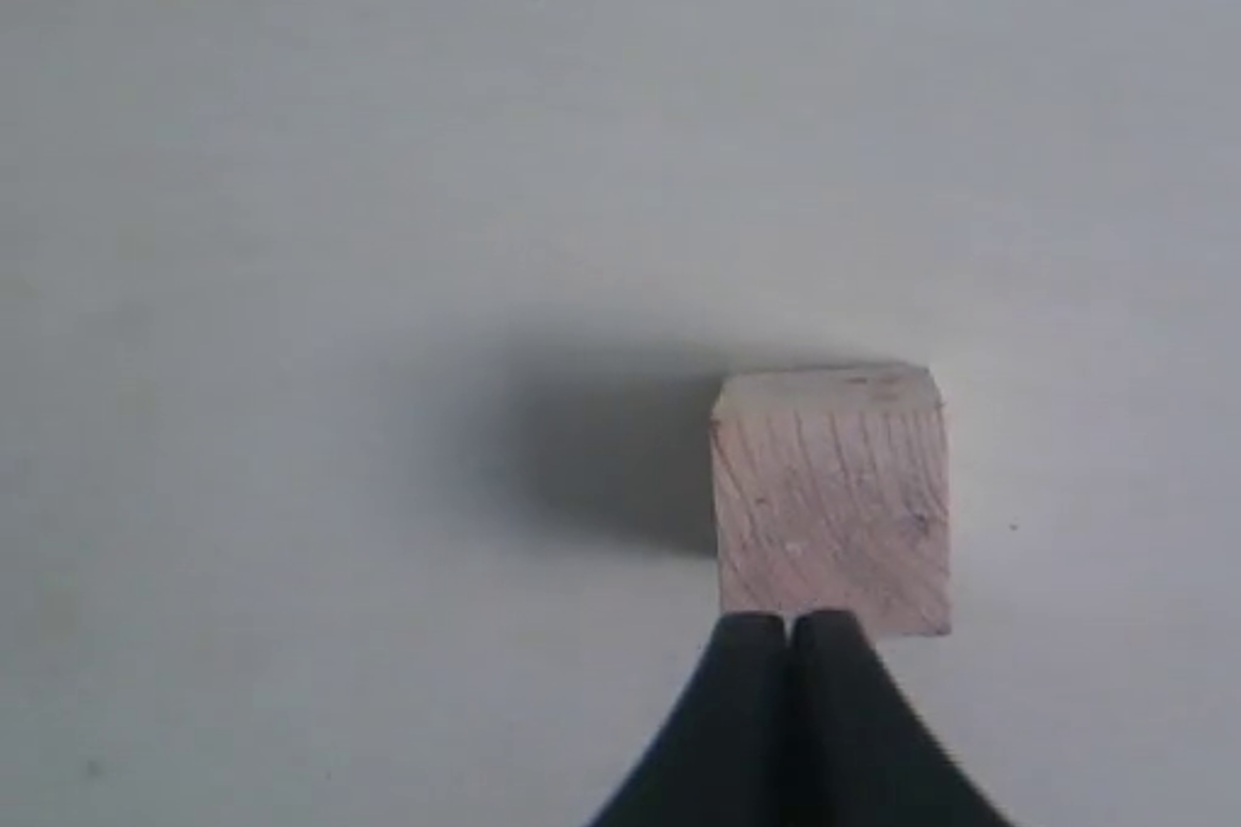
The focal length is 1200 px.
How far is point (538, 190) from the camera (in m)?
0.23
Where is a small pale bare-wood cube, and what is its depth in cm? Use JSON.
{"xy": [830, 458], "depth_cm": 19.6}
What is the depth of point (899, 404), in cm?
19.9
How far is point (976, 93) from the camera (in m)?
0.22
